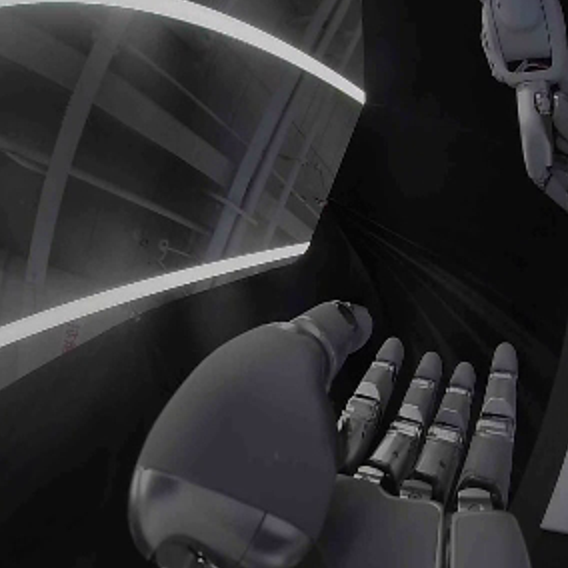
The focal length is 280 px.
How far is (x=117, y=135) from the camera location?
1607mm

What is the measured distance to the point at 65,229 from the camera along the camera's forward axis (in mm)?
1554

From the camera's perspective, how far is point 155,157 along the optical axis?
74.02 inches

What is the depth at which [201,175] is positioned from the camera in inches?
86.72

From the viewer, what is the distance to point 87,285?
5.981 ft

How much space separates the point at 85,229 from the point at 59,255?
0.790 ft

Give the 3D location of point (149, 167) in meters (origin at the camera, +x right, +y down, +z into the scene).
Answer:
(-1.012, -0.713, 1.874)

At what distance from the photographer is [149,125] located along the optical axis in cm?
175.5

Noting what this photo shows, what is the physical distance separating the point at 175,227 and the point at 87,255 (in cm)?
73.7

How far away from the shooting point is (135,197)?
1.868 metres

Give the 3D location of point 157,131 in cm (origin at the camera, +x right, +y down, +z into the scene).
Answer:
(-93.9, -91.4, 181.6)

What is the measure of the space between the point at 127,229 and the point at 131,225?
4.0 centimetres

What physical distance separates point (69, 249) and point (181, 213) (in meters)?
0.918

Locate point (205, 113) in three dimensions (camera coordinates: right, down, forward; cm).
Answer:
(-64.2, -111.0, 203.5)

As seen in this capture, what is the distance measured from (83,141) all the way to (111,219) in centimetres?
50.9

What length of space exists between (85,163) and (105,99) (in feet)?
1.175

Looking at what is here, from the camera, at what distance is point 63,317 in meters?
1.060

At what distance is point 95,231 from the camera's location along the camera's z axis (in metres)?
1.738
